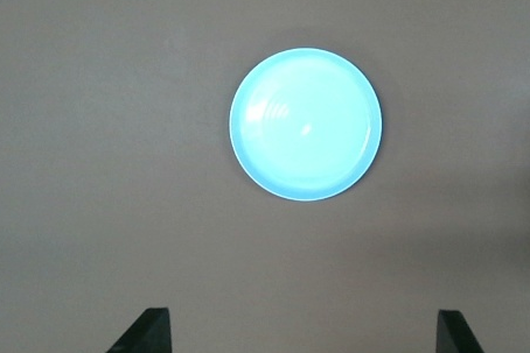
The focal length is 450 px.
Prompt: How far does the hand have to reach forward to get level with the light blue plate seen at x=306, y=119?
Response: about 0.405 m

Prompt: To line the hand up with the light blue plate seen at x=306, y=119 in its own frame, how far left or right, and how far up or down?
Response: left 0.022 m; up 0.083 m

